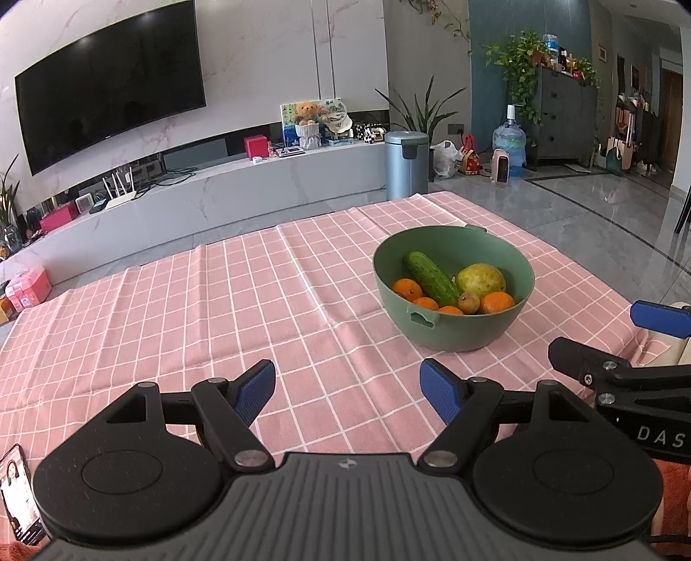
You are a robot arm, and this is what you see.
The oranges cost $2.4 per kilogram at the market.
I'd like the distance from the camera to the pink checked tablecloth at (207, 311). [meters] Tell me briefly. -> The pink checked tablecloth at (207, 311) sits about 0.4 m away.
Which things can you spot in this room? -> I can see a green bowl of produce, a pink checked cloth, a wall-mounted television, a phone, a bin, a water bottle, potted plants, a teddy bear and black gripper arms.
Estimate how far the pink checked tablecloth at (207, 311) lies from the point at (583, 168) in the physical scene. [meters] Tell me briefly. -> Just about 3.7 m.
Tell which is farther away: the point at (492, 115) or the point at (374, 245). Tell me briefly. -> That's the point at (492, 115).
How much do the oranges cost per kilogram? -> The oranges cost $2.4 per kilogram.
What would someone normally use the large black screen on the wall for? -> It is normally used for watching shows, films and other video.
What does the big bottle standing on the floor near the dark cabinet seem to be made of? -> Clear bluish plastic
